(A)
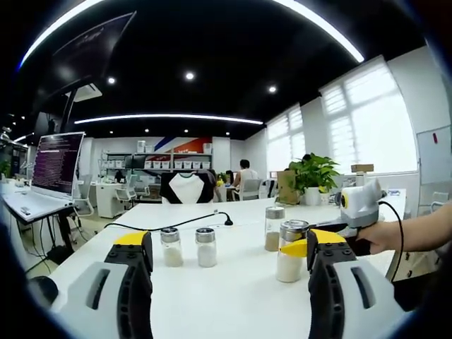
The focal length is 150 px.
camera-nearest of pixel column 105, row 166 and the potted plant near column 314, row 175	the potted plant near column 314, row 175
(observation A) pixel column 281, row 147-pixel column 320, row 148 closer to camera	pixel column 320, row 148
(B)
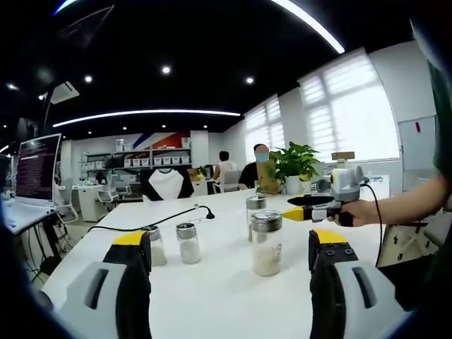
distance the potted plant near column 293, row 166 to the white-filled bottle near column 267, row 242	0.76 meters
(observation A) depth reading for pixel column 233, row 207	1.01 meters
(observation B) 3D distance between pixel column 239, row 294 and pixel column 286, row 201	0.67 meters
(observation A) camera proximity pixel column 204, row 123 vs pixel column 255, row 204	pixel column 255, row 204
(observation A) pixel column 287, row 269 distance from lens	0.21 meters
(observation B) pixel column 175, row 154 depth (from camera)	4.92 meters
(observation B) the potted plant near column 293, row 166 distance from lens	0.89 meters
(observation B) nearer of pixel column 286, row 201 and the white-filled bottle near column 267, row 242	the white-filled bottle near column 267, row 242
